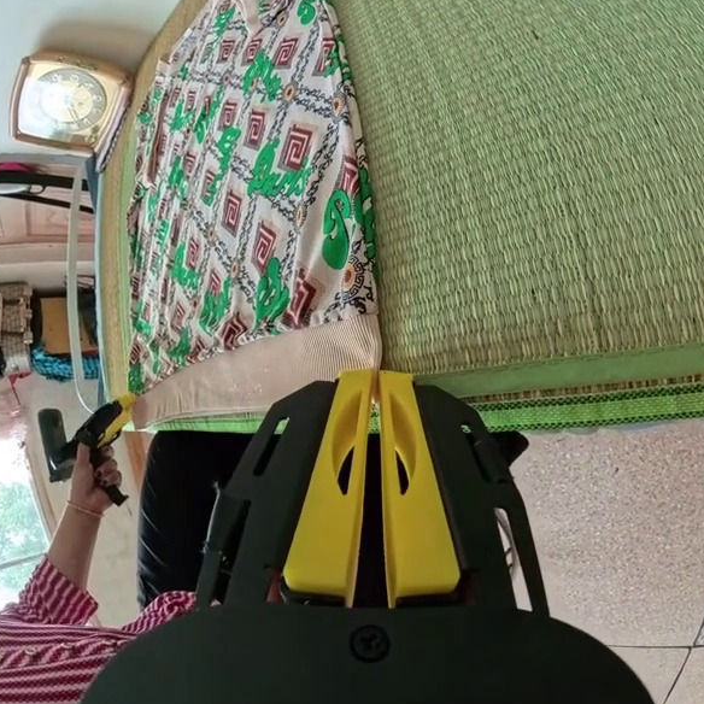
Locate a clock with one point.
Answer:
(69,103)

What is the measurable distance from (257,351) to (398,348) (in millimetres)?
144

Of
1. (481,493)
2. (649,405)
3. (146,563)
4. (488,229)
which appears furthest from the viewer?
(146,563)

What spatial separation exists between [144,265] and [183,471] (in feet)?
1.180

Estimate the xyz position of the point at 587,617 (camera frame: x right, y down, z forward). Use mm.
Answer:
(666, 735, 621)

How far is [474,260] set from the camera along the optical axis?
0.171 m

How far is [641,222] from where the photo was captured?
0.375 feet

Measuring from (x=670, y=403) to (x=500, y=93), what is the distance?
0.184 m

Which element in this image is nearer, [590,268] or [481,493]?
[481,493]

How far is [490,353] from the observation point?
16.7cm

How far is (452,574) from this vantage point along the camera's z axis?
0.185ft

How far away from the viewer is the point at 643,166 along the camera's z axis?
4.32 inches

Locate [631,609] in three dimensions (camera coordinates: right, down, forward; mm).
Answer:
(748, 669, 540)

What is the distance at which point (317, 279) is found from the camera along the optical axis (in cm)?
23.3

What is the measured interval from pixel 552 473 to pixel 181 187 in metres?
0.941

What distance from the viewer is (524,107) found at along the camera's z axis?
0.473 feet

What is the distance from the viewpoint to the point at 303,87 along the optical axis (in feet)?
0.826
